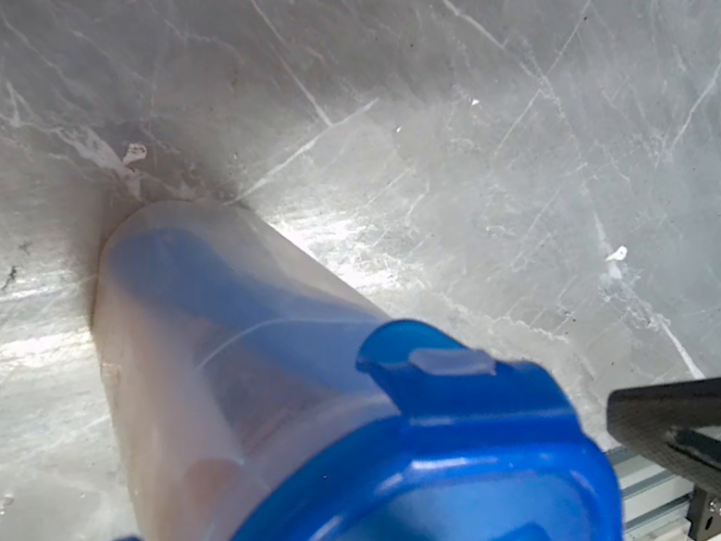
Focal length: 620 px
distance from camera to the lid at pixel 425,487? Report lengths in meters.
~0.086m
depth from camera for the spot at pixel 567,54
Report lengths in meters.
~0.272m
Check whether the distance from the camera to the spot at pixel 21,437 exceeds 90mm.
Yes
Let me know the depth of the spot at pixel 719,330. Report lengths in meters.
~0.407m
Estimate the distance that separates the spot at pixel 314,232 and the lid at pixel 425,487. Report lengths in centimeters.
~15.9cm
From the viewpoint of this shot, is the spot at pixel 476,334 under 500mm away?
Yes
